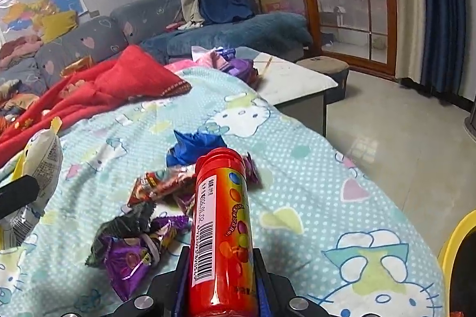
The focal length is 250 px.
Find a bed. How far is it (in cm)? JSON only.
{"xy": [324, 188], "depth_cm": 20.6}
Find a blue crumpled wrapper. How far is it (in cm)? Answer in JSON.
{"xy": [194, 144], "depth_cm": 21.1}
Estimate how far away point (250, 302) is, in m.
0.081
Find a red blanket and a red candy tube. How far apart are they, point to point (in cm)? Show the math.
Red blanket: at (109, 89), depth ≈ 44.7 cm
Red candy tube: at (222, 236), depth ≈ 9.7 cm
Offset in the image plane ≈ 32.8 cm
Depth offset = 44.7 - 9.7 = 35.0 cm
Straight-line distance = √(offset in the image plane² + depth offset²) = √(32.8² + 35.0²) = 48.0 cm
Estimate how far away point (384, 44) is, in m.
1.456
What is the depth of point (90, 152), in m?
0.345
